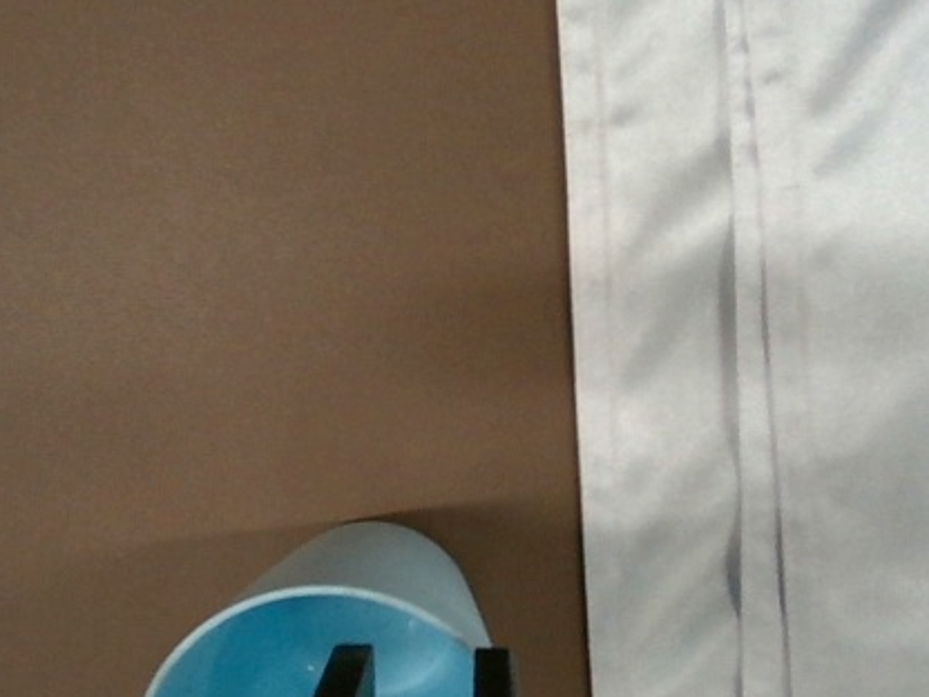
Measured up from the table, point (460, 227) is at 0.0 inches.
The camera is 9.4 inches above the table.
